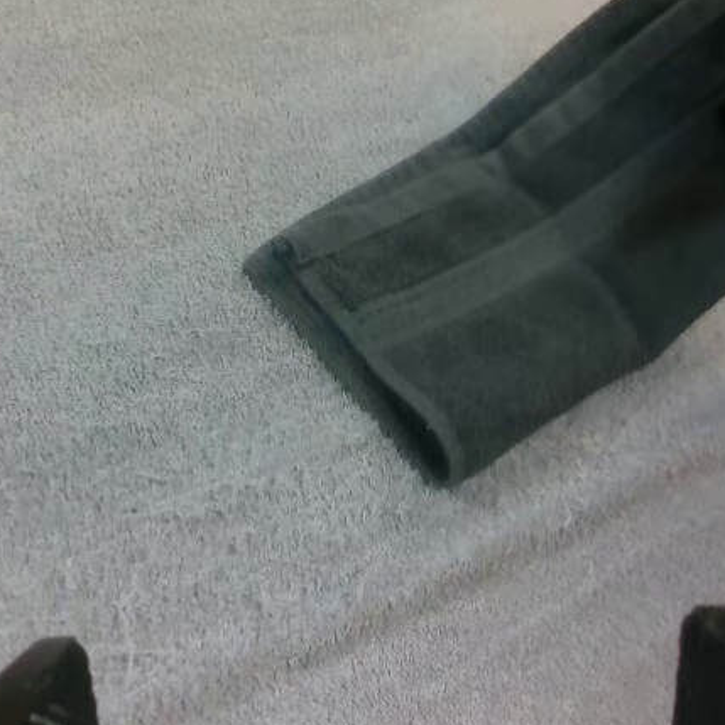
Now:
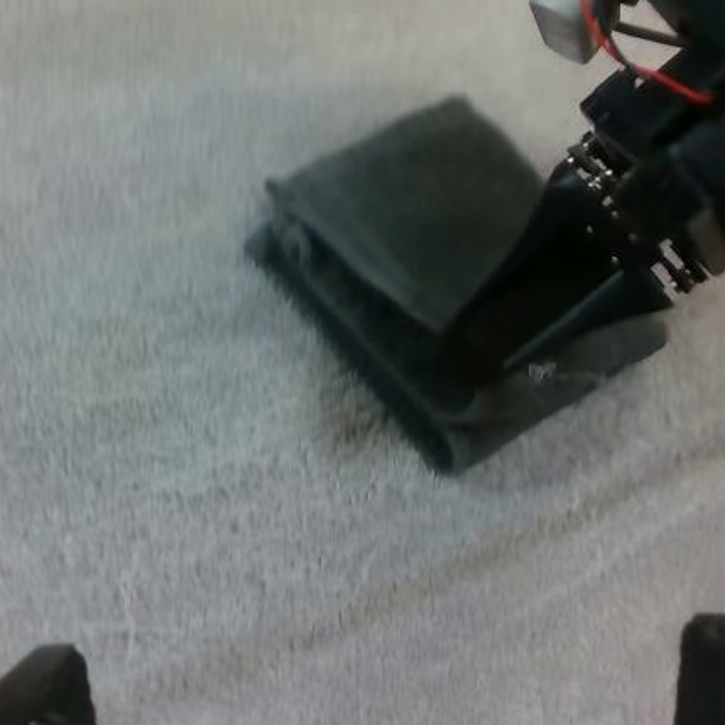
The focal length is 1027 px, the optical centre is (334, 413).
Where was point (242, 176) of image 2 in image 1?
[238, 199]
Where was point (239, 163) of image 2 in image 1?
[235, 185]
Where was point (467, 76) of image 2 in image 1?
[457, 95]
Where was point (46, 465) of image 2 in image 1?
[47, 490]
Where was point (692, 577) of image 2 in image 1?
[683, 592]
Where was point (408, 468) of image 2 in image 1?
[402, 488]
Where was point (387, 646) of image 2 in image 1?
[383, 665]
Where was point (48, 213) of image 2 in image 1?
[47, 239]
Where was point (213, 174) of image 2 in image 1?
[210, 198]
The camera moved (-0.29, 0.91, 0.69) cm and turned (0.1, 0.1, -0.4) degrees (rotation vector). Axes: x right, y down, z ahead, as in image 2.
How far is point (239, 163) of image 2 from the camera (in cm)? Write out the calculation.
In image 1: (235, 185)
Lens distortion: small
Corrected for the turn = (235, 185) rotated by (-0.1, -0.1, 0.4) degrees = (235, 186)
Parallax in y = 186 - 163 = 23 px
Pixels from centre = 186 - 413 = -227 px
Depth = (focal length * move down - pixels from centre * move ahead) / parallax = (1027 * 0.91 - (-227) * 0.69) / 23 = (934.57 - (-156.63)) / 23 = 1091.2 / 23 = 47.4 cm
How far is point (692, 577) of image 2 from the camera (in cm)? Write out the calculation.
In image 1: (683, 592)
Lens distortion: small
Corrected for the turn = (683, 592) rotated by (-0.1, -0.1, 0.4) degrees = (680, 596)
Parallax in y = 596 - 577 = 19 px
Pixels from centre = 596 - 413 = 183 px
Depth = (focal length * move down - pixels from centre * move ahead) / parallax = (1027 * 0.91 - 183 * 0.69) / 19 = (934.57 - 126.27) / 19 = 808.3 / 19 = 42.5 cm
